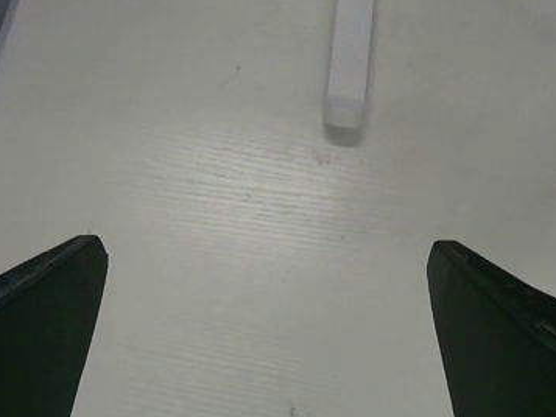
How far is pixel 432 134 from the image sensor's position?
464mm

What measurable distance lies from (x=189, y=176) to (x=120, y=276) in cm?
8.9

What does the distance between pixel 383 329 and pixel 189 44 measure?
0.883 feet

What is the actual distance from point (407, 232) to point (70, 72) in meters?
0.294

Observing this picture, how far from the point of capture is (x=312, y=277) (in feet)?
1.444

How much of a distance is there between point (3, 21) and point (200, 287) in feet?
1.034

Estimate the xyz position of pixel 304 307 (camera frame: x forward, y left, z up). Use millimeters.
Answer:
(435, -19, -70)

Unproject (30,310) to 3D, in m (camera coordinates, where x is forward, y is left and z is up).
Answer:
(0.110, 0.044, -0.018)

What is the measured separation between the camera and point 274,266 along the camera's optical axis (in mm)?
443

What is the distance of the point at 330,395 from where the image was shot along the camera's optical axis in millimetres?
420

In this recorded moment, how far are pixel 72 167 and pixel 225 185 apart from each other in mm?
119

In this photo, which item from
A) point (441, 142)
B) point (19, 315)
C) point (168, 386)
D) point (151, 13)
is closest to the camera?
point (19, 315)

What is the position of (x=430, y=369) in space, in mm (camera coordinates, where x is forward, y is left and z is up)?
(421, -105, -110)

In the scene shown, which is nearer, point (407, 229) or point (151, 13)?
point (407, 229)

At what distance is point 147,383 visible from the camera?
0.426 m

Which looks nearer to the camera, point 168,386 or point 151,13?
point 168,386

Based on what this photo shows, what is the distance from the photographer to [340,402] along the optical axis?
41.9cm

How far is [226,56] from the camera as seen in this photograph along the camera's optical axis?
1.596 ft

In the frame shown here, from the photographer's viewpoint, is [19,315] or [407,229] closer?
[19,315]

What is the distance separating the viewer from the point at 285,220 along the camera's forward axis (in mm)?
451

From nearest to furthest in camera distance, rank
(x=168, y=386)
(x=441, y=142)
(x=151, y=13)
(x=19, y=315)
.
1. (x=19, y=315)
2. (x=168, y=386)
3. (x=441, y=142)
4. (x=151, y=13)

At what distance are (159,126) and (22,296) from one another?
377 mm

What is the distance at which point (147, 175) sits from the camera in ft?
1.522
